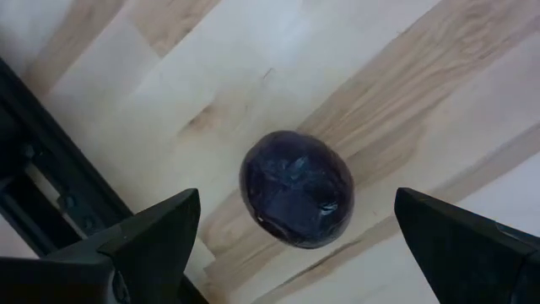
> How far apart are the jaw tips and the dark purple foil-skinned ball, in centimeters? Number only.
5
